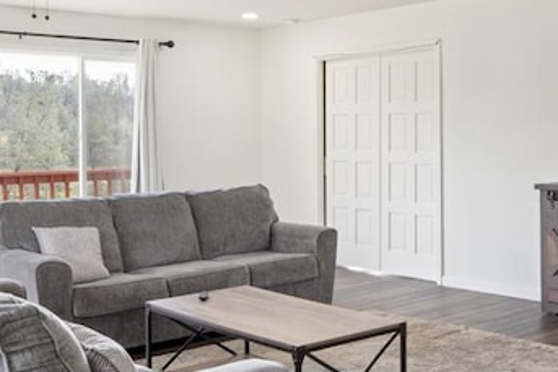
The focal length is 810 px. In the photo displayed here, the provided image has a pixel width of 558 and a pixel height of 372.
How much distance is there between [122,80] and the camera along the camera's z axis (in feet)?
26.1

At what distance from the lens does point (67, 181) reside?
7641 millimetres

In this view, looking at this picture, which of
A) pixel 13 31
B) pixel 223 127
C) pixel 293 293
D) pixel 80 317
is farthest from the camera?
pixel 223 127

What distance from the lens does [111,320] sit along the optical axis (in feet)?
15.4

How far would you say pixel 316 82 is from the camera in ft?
26.7

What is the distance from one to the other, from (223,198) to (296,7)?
2174 mm

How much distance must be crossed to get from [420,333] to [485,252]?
1693 millimetres

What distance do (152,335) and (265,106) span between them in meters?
4.57

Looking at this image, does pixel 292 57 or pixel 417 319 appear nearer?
pixel 417 319

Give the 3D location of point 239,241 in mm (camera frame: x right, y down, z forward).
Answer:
(-274, 395, 5798)

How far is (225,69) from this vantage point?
8.56 metres

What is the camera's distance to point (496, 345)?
186 inches

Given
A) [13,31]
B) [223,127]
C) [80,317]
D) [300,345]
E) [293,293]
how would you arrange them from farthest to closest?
[223,127] → [13,31] → [293,293] → [80,317] → [300,345]

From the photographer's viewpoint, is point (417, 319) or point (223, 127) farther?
point (223, 127)

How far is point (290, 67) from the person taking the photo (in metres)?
8.44

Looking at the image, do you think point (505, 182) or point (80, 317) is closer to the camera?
point (80, 317)

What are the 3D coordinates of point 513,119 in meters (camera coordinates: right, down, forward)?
(1.84, -0.52, 6.24)

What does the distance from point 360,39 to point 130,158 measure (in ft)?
8.15

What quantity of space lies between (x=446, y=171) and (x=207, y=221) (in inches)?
88.2

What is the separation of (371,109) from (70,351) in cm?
590

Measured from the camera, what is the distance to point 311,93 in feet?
26.9

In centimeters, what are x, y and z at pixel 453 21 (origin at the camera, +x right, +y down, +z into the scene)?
(145, -137, 668)

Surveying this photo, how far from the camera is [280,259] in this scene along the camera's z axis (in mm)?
5434
